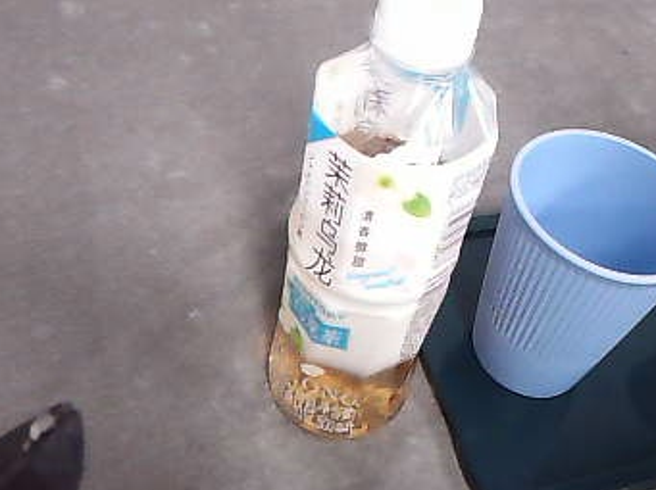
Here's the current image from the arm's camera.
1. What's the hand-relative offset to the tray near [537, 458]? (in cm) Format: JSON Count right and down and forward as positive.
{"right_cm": 6.7, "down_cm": 16.5, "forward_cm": 21.9}
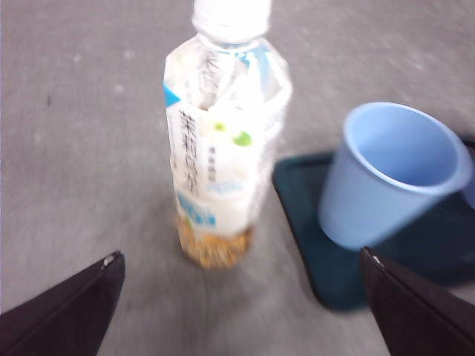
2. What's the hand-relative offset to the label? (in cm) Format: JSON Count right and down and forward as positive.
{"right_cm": -1.1, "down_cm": -3.0, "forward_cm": 4.9}
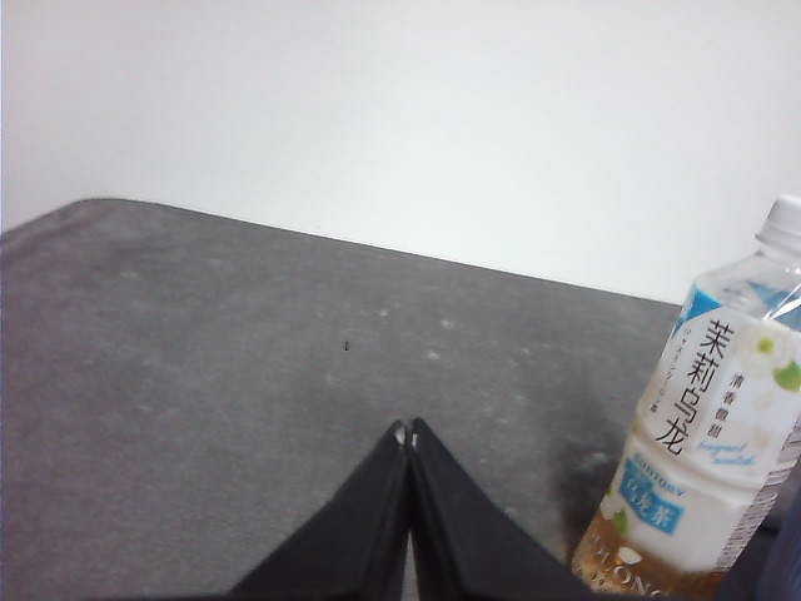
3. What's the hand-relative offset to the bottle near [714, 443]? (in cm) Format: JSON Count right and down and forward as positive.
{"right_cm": 12.1, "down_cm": 6.3, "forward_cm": 9.0}
